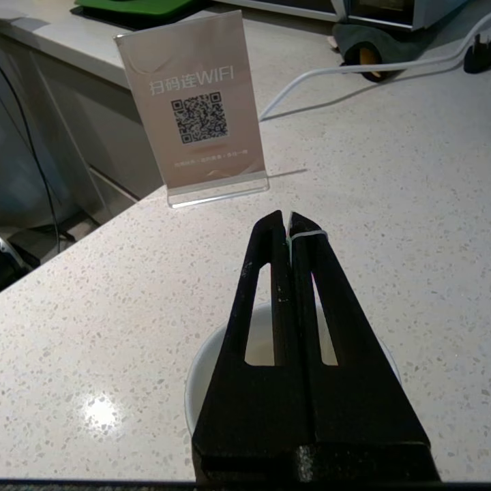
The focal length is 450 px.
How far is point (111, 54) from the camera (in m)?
0.703
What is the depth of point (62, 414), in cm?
28.3
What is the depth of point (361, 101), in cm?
49.5
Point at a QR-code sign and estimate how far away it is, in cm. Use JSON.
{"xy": [200, 116], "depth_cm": 37.2}
